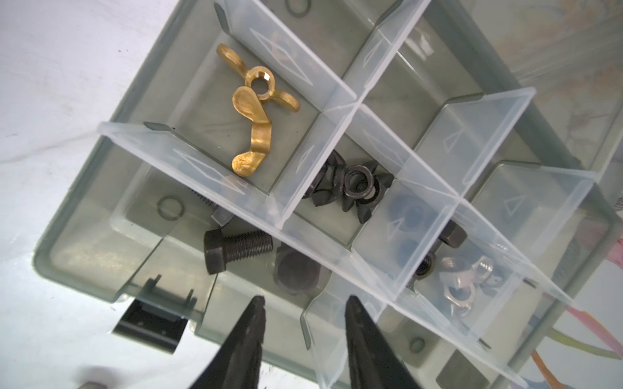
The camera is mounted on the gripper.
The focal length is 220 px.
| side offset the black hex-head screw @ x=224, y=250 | left 48 millimeters |
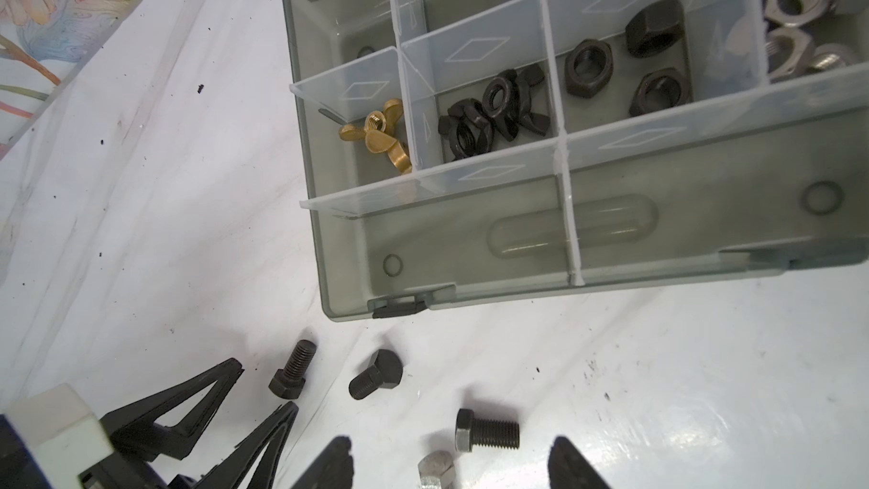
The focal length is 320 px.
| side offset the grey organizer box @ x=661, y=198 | right 120 millimeters |
